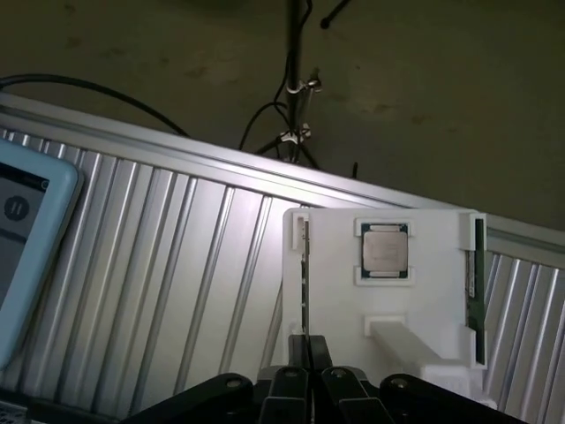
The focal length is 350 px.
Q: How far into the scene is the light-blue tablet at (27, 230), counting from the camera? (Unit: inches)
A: 12.8 in
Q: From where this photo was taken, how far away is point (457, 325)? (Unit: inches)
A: 13.4 in
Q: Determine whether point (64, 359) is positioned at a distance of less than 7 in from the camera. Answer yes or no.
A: No
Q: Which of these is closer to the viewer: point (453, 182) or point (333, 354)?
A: Point (333, 354)
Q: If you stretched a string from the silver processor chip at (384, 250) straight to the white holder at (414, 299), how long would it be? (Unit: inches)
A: 2.4 in
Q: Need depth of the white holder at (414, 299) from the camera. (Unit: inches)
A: 13.4 in
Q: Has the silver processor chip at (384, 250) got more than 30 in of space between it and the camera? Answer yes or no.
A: No
